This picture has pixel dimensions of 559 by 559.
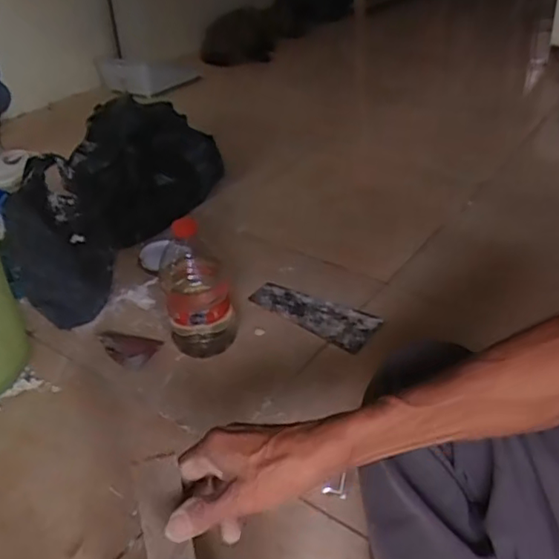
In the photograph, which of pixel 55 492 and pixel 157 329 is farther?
pixel 157 329

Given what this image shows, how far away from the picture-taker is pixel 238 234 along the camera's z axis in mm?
1156

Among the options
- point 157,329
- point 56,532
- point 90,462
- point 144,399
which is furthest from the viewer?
point 157,329

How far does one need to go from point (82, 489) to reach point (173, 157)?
2.496 ft

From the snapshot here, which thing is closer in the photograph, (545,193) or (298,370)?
(298,370)

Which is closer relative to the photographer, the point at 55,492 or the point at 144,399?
the point at 55,492

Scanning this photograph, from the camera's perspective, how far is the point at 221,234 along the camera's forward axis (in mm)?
1166

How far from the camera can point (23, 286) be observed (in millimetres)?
915

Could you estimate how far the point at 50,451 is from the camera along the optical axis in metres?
0.74

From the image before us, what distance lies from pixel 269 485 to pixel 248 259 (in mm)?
634

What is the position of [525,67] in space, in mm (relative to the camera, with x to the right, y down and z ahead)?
(866, -748, 2069)

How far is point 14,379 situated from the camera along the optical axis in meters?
0.84

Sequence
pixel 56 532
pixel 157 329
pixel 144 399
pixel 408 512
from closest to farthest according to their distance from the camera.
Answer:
pixel 408 512
pixel 56 532
pixel 144 399
pixel 157 329

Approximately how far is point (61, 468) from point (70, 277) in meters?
0.31

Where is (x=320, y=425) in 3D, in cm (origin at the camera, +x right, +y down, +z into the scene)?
(2.9, 10.2, 41.5)

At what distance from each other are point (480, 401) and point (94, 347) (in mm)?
649

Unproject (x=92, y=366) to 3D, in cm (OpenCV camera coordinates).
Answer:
(-27.2, 12.6, 87.0)

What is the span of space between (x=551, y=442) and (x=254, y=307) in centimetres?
55.7

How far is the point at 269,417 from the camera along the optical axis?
0.77m

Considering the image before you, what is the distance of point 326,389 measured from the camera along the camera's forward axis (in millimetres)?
778

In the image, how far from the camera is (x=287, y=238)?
1.10m

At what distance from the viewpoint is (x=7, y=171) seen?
4.678 feet

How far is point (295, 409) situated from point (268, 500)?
1.194ft
